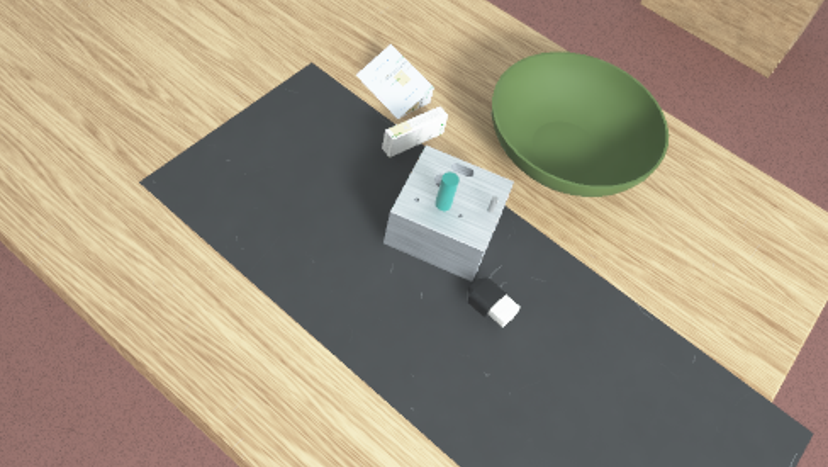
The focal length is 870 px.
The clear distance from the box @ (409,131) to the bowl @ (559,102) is 46 millimeters.
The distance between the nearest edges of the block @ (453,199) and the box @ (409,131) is 36 millimeters.
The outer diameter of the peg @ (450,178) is 16 millimeters.
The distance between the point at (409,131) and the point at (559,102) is 190 millimeters.
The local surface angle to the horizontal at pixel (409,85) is 29°.
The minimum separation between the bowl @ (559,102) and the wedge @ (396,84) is 68 millimeters.
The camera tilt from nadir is 35°.
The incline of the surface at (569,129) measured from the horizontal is 1°.
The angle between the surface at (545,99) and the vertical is 54°.
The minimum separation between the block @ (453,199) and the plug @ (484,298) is 6 millimeters.
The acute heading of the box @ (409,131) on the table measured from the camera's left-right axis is 35°.
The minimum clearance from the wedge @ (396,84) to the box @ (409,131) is 26 millimeters.
